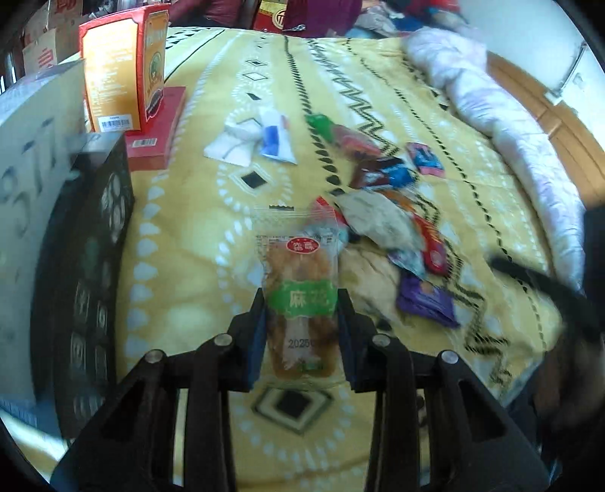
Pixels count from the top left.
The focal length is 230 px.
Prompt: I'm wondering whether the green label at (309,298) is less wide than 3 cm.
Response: yes

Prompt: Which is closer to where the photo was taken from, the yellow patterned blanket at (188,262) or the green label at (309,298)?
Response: the green label

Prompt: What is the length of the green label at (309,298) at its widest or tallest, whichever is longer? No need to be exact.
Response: 3 cm

